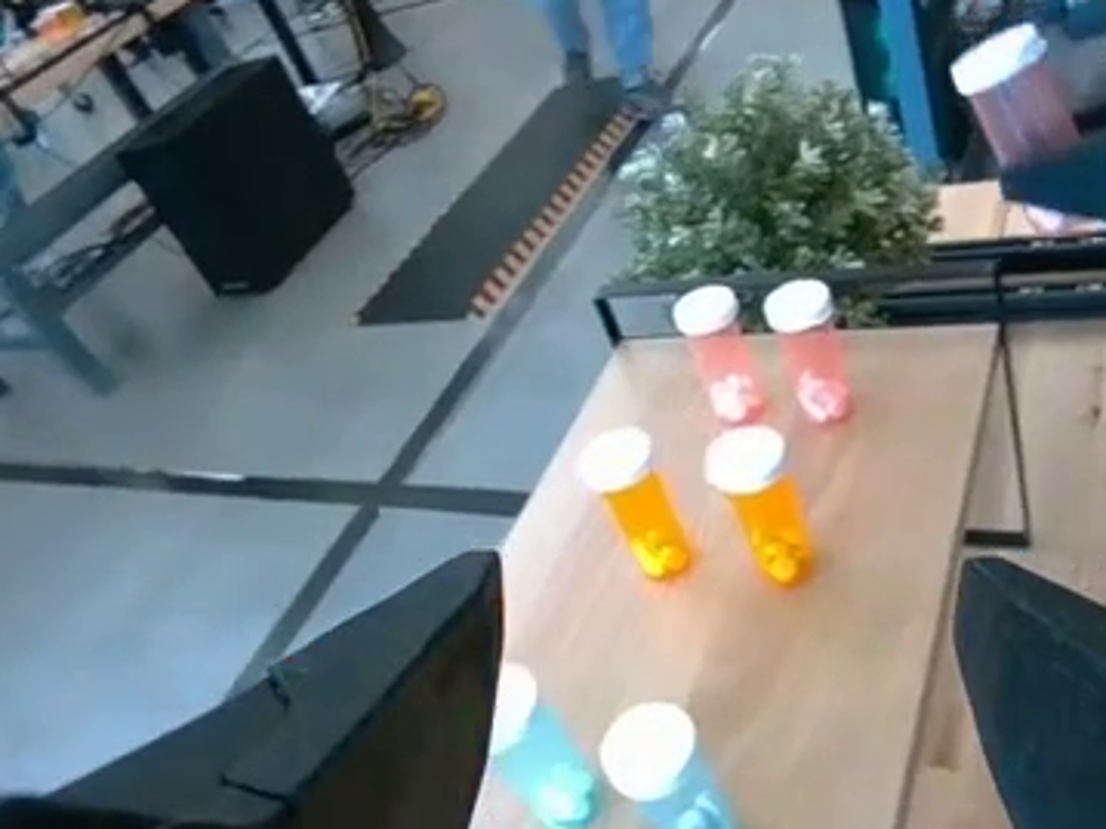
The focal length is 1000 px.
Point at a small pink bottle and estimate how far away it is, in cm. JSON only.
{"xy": [799, 312], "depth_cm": 40.7}
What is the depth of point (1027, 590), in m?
0.096
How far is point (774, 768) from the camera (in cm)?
32.1
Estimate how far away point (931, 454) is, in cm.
40.2
